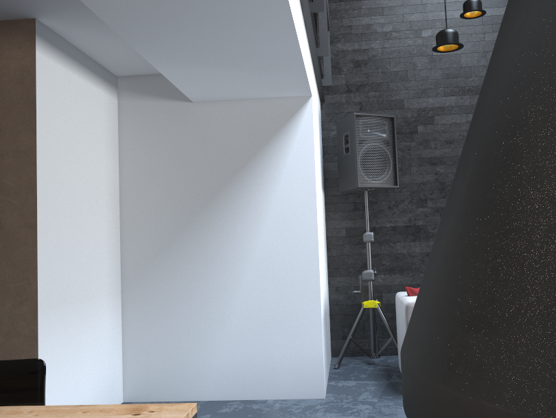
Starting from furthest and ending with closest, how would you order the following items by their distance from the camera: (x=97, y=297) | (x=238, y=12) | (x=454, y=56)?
(x=454, y=56), (x=97, y=297), (x=238, y=12)

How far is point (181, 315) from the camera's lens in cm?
461

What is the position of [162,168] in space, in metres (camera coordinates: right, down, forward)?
(-0.89, -0.31, 4.69)

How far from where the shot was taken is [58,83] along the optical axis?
3780mm

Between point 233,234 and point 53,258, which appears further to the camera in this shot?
point 233,234

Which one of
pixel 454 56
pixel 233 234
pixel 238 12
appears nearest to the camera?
pixel 238 12

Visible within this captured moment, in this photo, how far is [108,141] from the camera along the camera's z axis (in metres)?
4.55

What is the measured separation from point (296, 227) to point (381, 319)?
60.2 inches

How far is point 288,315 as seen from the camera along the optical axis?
4518mm

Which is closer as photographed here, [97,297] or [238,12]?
[238,12]

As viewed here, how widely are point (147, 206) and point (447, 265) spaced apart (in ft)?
13.1

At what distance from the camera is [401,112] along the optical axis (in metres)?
6.11

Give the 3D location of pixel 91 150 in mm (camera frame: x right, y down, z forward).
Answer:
(-1288, -402, 4239)

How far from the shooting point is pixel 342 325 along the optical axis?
6060 millimetres

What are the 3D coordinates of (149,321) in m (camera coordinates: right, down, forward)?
(-0.97, 0.85, 4.64)

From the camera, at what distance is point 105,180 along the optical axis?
4.46 m

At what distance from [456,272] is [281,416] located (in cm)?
345

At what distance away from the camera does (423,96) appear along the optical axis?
609cm

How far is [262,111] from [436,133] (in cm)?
222

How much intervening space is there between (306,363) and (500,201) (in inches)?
152

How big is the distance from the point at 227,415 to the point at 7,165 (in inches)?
83.7

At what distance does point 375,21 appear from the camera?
6.19 m

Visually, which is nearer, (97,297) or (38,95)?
(38,95)
